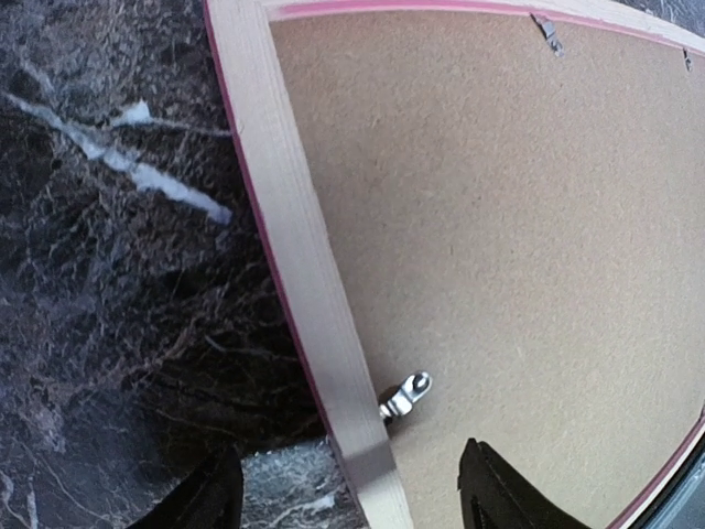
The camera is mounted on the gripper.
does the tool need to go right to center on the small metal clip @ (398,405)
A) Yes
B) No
A
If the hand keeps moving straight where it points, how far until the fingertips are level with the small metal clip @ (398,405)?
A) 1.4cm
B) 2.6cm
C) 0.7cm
B
